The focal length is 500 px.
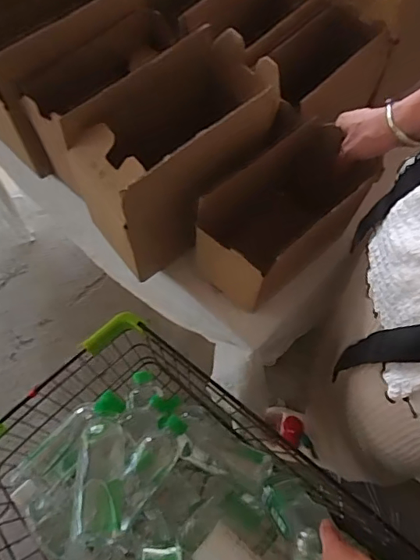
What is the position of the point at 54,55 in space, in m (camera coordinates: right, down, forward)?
(-0.194, -0.278, 0.652)

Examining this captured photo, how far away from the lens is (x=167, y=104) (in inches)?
24.98

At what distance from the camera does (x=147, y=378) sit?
0.90 meters

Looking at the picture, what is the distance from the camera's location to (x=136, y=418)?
0.81m

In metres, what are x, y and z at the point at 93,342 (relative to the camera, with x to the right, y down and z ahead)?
(-0.159, 0.089, 0.695)

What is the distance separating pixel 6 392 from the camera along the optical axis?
4.587ft

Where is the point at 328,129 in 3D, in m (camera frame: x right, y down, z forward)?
(0.146, -0.182, 0.623)

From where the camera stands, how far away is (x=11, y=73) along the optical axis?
634 millimetres

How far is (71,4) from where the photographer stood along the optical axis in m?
0.76

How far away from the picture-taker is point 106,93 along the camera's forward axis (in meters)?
0.60

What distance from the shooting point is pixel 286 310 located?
27.76 inches

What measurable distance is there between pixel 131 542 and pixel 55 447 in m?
0.20

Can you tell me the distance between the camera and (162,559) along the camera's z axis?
70.8 cm
